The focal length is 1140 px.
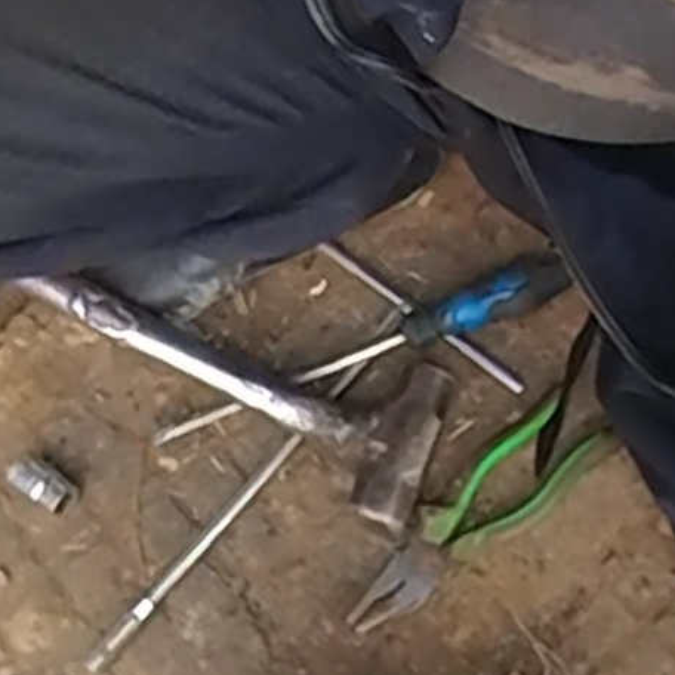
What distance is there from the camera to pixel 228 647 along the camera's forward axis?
0.684 m

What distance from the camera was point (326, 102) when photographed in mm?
503

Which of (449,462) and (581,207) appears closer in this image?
(581,207)

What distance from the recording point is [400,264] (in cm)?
77.8

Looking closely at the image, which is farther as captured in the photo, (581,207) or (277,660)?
(277,660)

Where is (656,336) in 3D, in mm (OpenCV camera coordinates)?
(101, 0, 359)

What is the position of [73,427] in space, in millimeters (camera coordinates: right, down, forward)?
(-167, 55, 741)

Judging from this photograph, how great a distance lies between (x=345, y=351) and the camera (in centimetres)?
74.8

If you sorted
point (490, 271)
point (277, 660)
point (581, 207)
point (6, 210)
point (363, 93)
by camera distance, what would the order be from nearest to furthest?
point (581, 207) < point (6, 210) < point (363, 93) < point (277, 660) < point (490, 271)

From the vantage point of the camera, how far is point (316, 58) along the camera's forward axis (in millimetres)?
488

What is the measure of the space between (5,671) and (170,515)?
0.405ft

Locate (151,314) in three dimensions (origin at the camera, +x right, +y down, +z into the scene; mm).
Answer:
(-115, -15, 721)

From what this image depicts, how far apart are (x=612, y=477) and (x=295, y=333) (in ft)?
0.735

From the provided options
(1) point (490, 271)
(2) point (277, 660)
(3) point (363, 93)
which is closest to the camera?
(3) point (363, 93)

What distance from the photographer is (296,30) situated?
0.476 m

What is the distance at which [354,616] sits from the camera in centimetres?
67.7

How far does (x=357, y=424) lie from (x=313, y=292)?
0.116m

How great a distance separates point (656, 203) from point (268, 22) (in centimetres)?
19.3

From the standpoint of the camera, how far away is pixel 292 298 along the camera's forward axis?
773mm

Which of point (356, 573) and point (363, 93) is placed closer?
point (363, 93)

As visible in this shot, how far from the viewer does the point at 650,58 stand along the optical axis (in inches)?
12.63

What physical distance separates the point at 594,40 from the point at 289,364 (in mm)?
453

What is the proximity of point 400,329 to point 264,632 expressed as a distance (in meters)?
0.202
